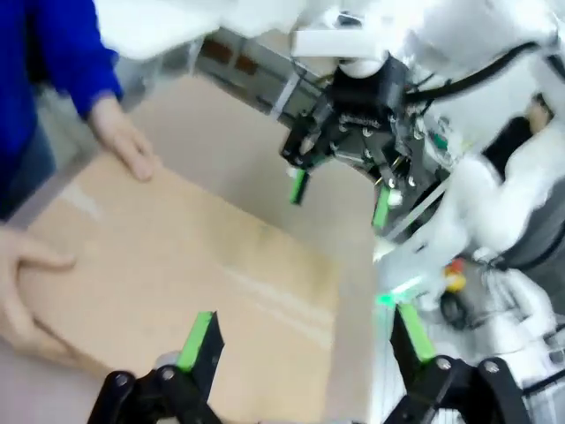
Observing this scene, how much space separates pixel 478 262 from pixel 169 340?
1052mm

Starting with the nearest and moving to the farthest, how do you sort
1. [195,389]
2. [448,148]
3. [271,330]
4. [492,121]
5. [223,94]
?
[195,389]
[271,330]
[223,94]
[448,148]
[492,121]

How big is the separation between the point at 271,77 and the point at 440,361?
3.178 meters

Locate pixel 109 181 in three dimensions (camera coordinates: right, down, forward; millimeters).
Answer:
(-204, -42, 339)

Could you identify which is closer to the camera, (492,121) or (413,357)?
(413,357)

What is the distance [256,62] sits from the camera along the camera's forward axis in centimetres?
281.8

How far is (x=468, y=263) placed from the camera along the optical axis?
994mm

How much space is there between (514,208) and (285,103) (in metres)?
1.423

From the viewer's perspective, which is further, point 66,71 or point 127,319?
point 66,71

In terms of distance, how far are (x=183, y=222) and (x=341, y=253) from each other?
33.9cm

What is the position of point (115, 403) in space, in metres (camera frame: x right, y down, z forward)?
(-0.051, 0.056, 0.076)

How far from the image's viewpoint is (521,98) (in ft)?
7.245

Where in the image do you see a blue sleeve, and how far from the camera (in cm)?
(53, 53), 30.8 cm

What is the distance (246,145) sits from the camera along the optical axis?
2.231ft

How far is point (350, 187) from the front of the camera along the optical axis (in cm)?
76.9

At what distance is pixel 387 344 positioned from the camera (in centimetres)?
67.7

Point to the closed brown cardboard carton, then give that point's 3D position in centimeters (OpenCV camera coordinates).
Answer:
(203, 256), at (-8.6, 4.3, 34.2)

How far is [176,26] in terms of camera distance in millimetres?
953

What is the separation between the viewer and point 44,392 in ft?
0.801
